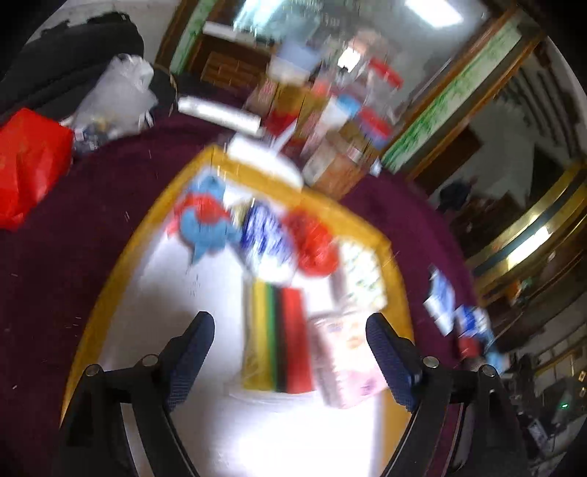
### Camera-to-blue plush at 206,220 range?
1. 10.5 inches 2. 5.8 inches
2

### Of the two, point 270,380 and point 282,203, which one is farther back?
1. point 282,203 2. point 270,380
1

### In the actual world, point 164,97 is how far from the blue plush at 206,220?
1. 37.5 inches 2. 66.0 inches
1

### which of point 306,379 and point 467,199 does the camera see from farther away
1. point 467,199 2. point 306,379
1

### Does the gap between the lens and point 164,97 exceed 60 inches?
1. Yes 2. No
2

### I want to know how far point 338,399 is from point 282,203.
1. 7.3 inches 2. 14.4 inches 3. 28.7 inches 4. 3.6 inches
1

